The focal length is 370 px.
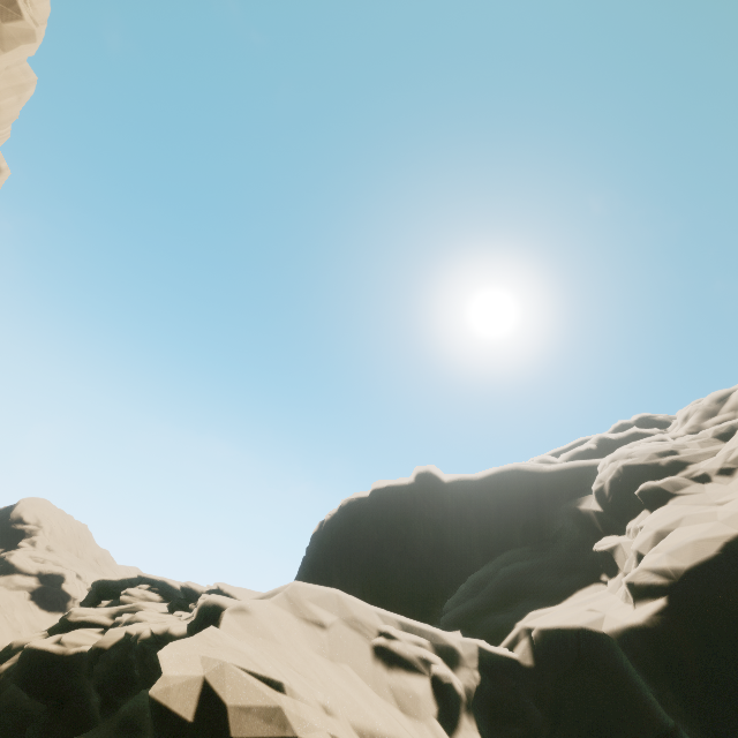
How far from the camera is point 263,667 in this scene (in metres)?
5.10

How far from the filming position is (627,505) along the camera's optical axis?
17.8 m

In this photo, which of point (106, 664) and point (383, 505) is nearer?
point (106, 664)

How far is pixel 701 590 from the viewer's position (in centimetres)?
974

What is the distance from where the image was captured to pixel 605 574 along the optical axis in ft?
49.5

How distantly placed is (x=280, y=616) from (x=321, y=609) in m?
1.37

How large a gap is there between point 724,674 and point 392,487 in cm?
2519

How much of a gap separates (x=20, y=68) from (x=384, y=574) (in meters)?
42.5

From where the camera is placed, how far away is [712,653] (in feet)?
27.7

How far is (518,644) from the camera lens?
12.4 metres

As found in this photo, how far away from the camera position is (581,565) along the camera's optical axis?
1698 centimetres

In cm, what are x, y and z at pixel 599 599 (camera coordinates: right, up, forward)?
(811, -811, 1302)

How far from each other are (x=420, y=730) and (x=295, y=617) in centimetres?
349

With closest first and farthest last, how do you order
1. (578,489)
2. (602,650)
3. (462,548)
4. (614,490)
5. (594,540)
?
(602,650) < (594,540) < (614,490) < (578,489) < (462,548)

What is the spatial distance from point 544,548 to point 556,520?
299 cm

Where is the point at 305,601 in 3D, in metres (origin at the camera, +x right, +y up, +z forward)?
(-1.50, -5.44, 8.64)

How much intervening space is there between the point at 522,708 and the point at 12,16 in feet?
121

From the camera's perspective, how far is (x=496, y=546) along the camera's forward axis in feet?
81.9

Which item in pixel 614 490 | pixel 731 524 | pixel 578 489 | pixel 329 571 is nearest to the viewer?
pixel 731 524

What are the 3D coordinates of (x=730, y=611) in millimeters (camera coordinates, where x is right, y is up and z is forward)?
(8970, -6023, 9156)

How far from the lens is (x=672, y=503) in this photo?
14984 millimetres

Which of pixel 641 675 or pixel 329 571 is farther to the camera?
pixel 329 571

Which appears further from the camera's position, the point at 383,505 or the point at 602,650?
the point at 383,505
